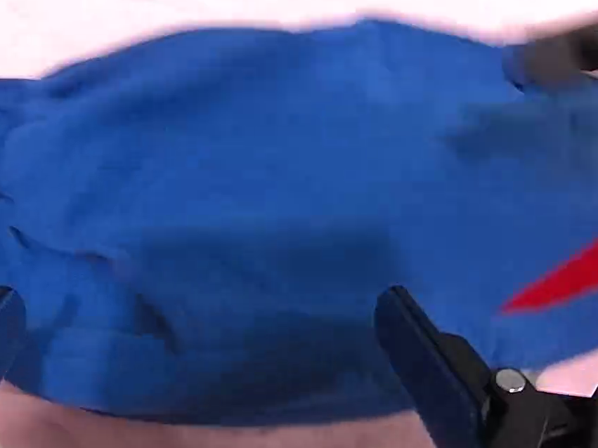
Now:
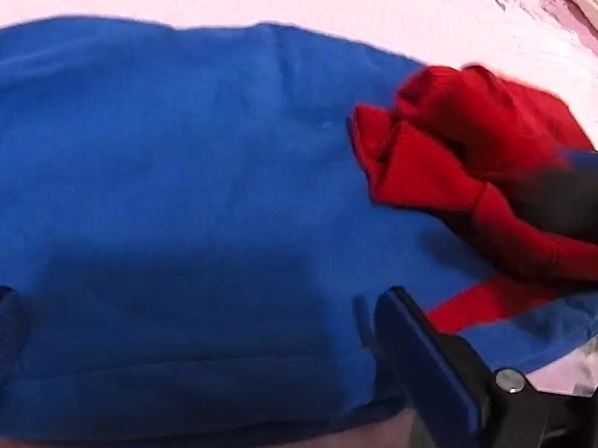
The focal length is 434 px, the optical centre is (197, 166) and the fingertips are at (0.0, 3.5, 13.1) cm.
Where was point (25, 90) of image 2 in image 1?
[159, 103]
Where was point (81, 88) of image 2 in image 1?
[211, 96]
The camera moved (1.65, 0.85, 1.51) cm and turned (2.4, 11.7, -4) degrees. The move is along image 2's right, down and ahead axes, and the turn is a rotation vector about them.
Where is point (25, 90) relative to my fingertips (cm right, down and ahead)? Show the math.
In image 1: (159, 103)
Lens distortion: too large to triangulate
Estimated depth ≈ 16.0 cm
Right of the camera ≈ -6.8 cm
Down from the camera ≈ -3.0 cm
Offset = (right, down, depth) − fingertips = (-6.8, -3.0, 16.0) − (0.0, 3.5, 13.1) = (-6.8, -6.5, 2.9) cm
If I closed now, would that point be between the fingertips? no
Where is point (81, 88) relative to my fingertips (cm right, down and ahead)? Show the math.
In image 1: (211, 96)
Lens distortion: too large to triangulate
Estimated depth ≈ 17.1 cm
Right of the camera ≈ -4.8 cm
Down from the camera ≈ -3.2 cm
Offset = (right, down, depth) − fingertips = (-4.8, -3.2, 17.1) − (0.0, 3.5, 13.1) = (-4.8, -6.7, 4.0) cm
If I closed now, would that point be between the fingertips? no
